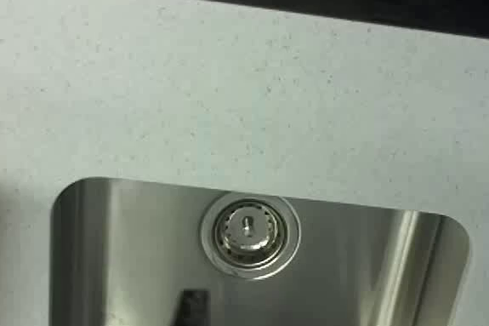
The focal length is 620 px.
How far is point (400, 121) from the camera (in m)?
0.524
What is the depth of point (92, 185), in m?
0.665
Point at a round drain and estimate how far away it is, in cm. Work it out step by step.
Position in the image: (249, 232)
Edge pixels: (201, 233), (299, 241)
Size in pixels = √((299 − 201)² + (241 − 233)²) = 98 px
Real size ≈ 11.6 cm
Depth = focal length × real size / size in pixels = 620 × 11.6 / 98 = 73.4 cm
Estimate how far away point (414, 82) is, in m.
0.512
